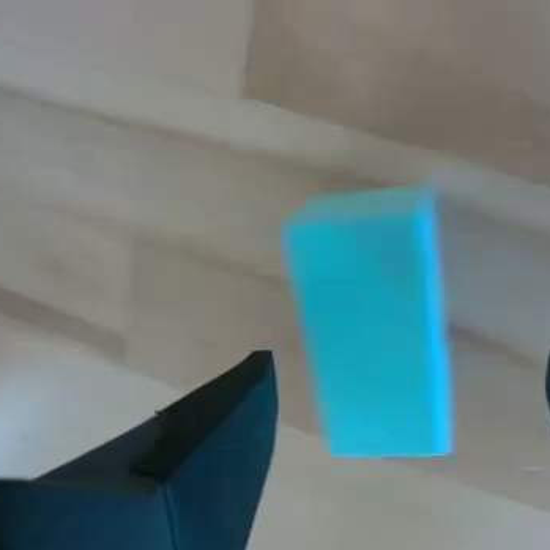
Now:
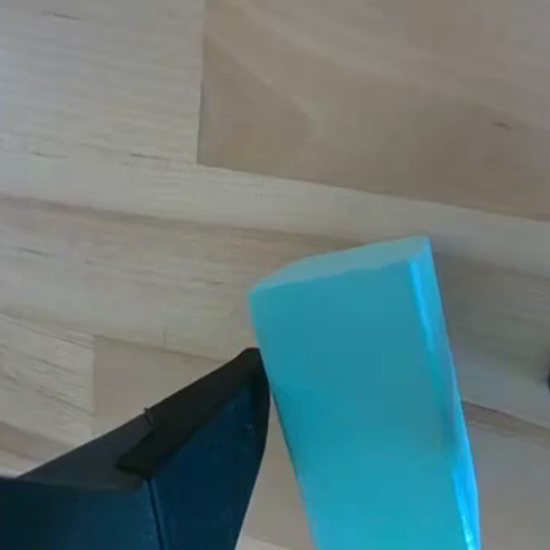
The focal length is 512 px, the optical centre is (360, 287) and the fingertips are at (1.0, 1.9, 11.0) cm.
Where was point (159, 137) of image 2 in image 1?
[209, 71]
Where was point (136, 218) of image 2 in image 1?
[180, 138]
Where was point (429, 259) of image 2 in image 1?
[435, 208]
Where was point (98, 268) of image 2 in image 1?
[145, 178]
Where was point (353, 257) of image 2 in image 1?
[370, 202]
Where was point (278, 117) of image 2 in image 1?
[313, 66]
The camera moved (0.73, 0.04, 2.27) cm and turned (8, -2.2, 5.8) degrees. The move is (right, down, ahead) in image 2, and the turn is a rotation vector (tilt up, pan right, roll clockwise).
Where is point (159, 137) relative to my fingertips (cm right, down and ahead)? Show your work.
Match in image 1: (209, 71)
Lens distortion: small
Corrected for the turn = (209, 71) rotated by (-8, 2.2, -5.8) degrees = (220, 167)
Parallax in x = 220 - 159 = 61 px
Pixels from centre = 220 - 360 = -140 px
Depth = (focal length × move right - pixels from centre × move ahead) / parallax = (512 × 0.73 - (-140) × 2.27) / 61 = (373.76 - (-317.8)) / 61 = 691.56 / 61 = 11.3 cm
Right of the camera = (x - centre x) × depth / focal length = (159 - 360) × 11.3 / 512 = -4.4 cm
Down from the camera = (y - centre y) × depth / focal length = (137 - 287) × 11.3 / 512 = -3.3 cm
From the fingertips = (right, down, depth) - fingertips = (-4.4, -3.3, 11.3) - (1.0, 1.9, 11.0) = (-5.4, -5.2, 0.3) cm
Between the fingers? no
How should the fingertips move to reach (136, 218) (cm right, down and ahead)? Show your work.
Match in image 1: (180, 138)
Lens distortion: small
Corrected for the turn = (180, 138) rotated by (-8, 2.2, -5.8) degrees = (196, 231)
Parallax in x = 196 - 136 = 60 px
Pixels from centre = 196 - 360 = -164 px
Depth = (focal length × move right - pixels from centre × move ahead) / parallax = (512 × 0.73 - (-164) × 2.27) / 60 = (373.76 - (-372.28)) / 60 = 746.04 / 60 = 12.4 cm
Right of the camera = (x - centre x) × depth / focal length = (136 - 360) × 12.4 / 512 = -5.4 cm
Down from the camera = (y - centre y) × depth / focal length = (218 - 287) × 12.4 / 512 = -1.7 cm
From the fingertips = (right, down, depth) - fingertips = (-5.4, -1.7, 12.4) - (1.0, 1.9, 11.0) = (-6.4, -3.6, 1.4) cm
Between the fingers? no
